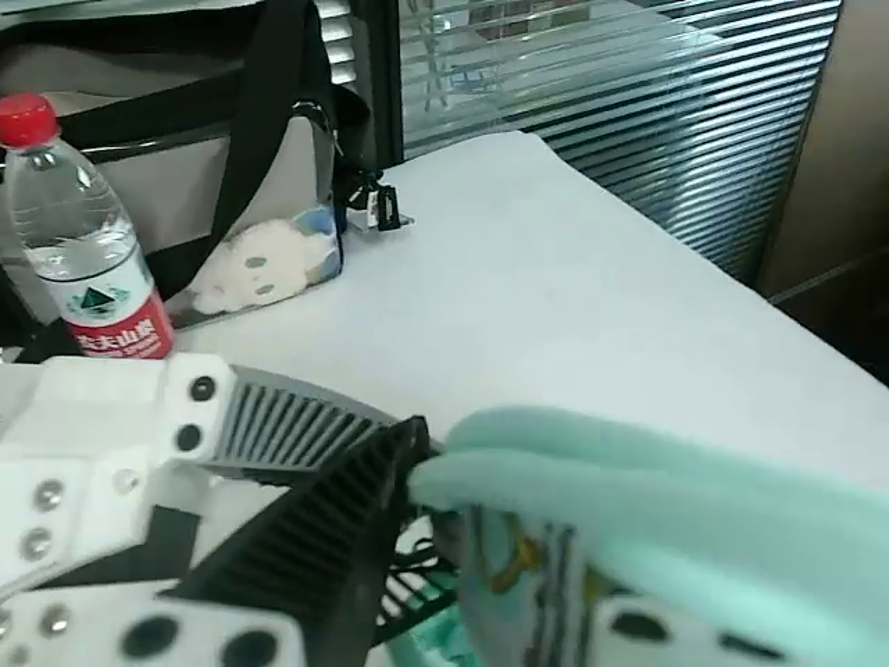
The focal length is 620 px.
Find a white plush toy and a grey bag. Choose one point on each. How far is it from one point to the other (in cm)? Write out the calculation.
White plush toy: at (266, 271), depth ≈ 51.9 cm
Grey bag: at (196, 125), depth ≈ 42.6 cm
Difference in the image plane ≈ 9.1 cm
Depth difference = 51.9 − 42.6 = 9.3 cm
Straight-line distance = √(difference in the image plane² + depth difference²) = √(9.1² + 9.3²) = 13.0 cm
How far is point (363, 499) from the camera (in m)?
0.107
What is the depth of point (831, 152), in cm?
107.0
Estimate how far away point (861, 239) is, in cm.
126.7
